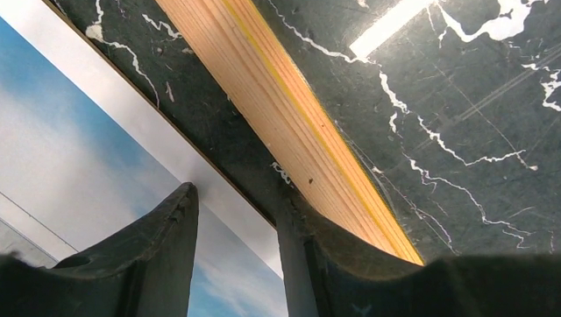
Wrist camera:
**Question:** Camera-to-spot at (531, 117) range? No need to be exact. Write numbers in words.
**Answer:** fourteen centimetres

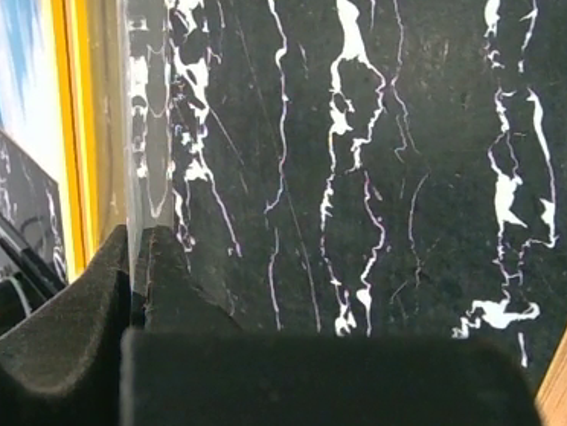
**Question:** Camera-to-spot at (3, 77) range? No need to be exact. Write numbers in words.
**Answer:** fifty-one centimetres

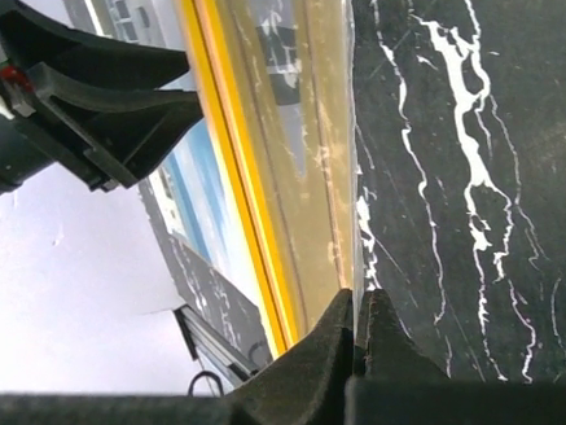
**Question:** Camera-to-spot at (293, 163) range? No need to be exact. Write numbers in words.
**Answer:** thirty-five centimetres

